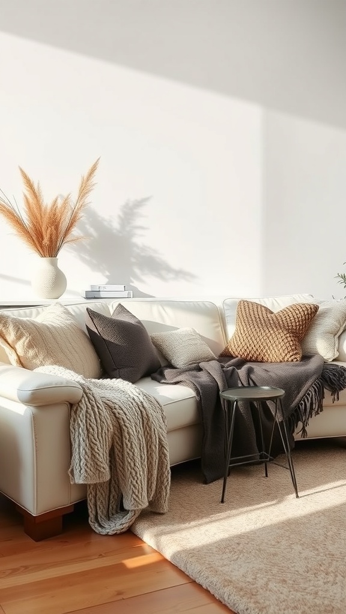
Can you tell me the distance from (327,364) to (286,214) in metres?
1.74

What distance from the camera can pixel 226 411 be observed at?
257cm

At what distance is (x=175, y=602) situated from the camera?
1.74 m

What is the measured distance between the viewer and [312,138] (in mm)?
4773

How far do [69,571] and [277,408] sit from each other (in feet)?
4.41

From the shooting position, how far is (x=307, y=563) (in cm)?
192

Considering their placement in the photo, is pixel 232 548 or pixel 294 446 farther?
pixel 294 446

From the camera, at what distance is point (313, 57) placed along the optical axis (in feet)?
15.6

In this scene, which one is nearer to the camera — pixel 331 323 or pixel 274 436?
pixel 274 436

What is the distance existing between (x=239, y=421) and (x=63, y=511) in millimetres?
999

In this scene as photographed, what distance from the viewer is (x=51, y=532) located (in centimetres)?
219

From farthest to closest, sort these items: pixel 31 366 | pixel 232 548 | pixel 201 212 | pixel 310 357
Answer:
pixel 201 212 → pixel 310 357 → pixel 31 366 → pixel 232 548

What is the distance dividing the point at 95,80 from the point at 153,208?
933 millimetres

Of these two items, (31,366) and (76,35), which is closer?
(31,366)

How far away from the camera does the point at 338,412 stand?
124 inches

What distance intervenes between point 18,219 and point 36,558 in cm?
212

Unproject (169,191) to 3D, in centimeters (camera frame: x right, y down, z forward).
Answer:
(-3, -82, 422)

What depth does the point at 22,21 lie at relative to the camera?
3.75m

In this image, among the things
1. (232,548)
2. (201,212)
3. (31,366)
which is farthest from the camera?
(201,212)

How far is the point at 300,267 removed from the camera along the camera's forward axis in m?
4.71

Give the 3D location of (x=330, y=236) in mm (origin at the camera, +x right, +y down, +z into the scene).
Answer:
(1281, -576, 4855)

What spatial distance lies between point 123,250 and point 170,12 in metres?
1.72

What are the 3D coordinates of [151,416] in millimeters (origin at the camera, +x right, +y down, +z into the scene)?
(-87, 437, 2371)
